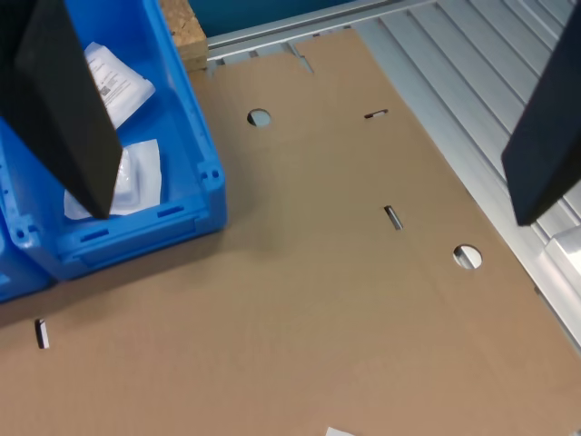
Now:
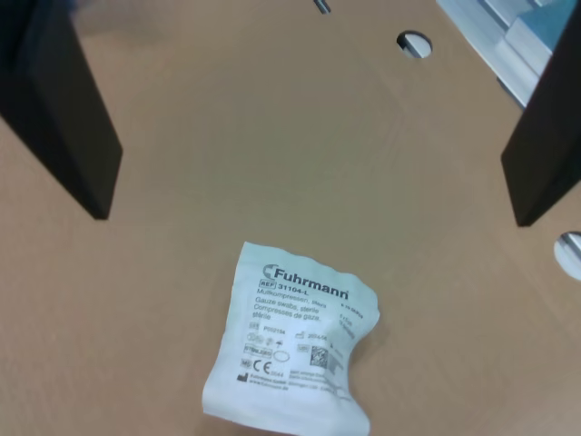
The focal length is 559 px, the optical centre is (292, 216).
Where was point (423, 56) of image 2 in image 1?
[475, 266]
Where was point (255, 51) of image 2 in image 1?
[344, 263]
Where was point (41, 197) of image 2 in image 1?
[197, 380]
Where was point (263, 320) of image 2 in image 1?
out of view
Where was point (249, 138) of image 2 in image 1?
[336, 336]
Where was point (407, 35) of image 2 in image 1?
[462, 247]
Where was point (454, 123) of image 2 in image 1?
[496, 326]
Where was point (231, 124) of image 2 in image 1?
[324, 324]
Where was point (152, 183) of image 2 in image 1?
[268, 370]
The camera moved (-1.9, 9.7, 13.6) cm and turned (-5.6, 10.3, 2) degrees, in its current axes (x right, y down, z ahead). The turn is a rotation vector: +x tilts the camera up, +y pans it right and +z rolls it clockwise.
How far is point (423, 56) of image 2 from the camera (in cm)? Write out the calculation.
Match in image 1: (475, 266)
Lens distortion: small
Without the rotation = (475, 266) rotated by (5.6, -10.3, -2) degrees = (369, 206)
Disparity in y = 206 - 56 = 150 px
Pixels from centre = 206 - 216 = -10 px
Depth = (focal length * move down - pixels from centre * move ahead) / disparity = (559 * 9.7 - (-10) * 13.6) / 150 = (5422.3 - (-136)) / 150 = 5558.3 / 150 = 37.1 cm
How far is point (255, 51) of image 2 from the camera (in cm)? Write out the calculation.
Match in image 1: (344, 263)
Lens distortion: small
Without the rotation = (344, 263) rotated by (5.6, -10.3, -2) degrees = (244, 208)
Disparity in y = 208 - 51 = 157 px
Pixels from centre = 208 - 216 = -8 px
Depth = (focal length * move down - pixels from centre * move ahead) / disparity = (559 * 9.7 - (-8) * 13.6) / 157 = (5422.3 - (-108.8)) / 157 = 5531.1 / 157 = 35.2 cm
